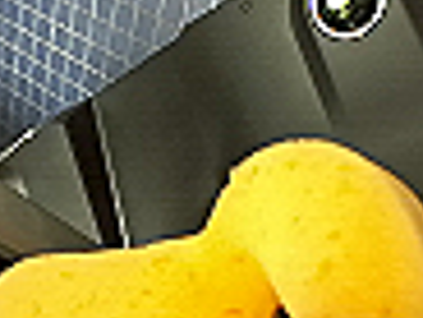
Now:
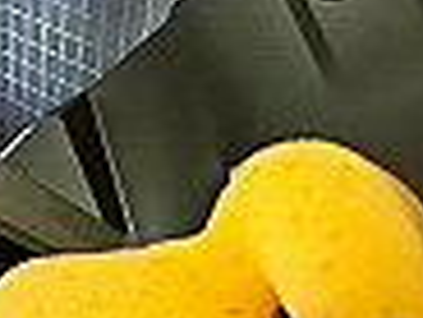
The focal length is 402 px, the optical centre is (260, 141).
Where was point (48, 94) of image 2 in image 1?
[50, 89]
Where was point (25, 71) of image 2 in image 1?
[30, 66]
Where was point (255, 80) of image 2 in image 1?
[259, 111]
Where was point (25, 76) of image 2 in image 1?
[30, 71]
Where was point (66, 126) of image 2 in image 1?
[67, 131]
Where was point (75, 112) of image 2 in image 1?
[79, 119]
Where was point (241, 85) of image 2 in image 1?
[245, 114]
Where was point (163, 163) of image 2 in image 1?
[162, 179]
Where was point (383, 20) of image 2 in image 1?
[390, 68]
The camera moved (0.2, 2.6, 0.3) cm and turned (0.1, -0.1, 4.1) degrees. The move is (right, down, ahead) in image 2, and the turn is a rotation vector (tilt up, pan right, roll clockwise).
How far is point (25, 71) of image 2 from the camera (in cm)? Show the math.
In image 1: (30, 66)
Lens distortion: small
Corrected for the turn = (30, 66) rotated by (-0.1, 0.1, -4.1) degrees = (26, 83)
Shift in y = 83 − 71 = 12 px
Pixels from centre = 83 − 141 = -58 px
Depth = (focal length × move down − pixels from centre × move ahead) / shift = (402 × 2.6 − (-58) × 0.3) / 12 = (1045.2 − (-17.4)) / 12 = 1062.6 / 12 = 88.5 cm
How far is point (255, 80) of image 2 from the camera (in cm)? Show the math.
In image 1: (259, 111)
Lens distortion: small
Corrected for the turn = (259, 111) rotated by (-0.1, 0.1, -4.1) degrees = (258, 112)
Shift in y = 112 − 80 = 32 px
Pixels from centre = 112 − 141 = -29 px
Depth = (focal length × move down − pixels from centre × move ahead) / shift = (402 × 2.6 − (-29) × 0.3) / 32 = (1045.2 − (-8.7)) / 32 = 1053.9 / 32 = 32.9 cm
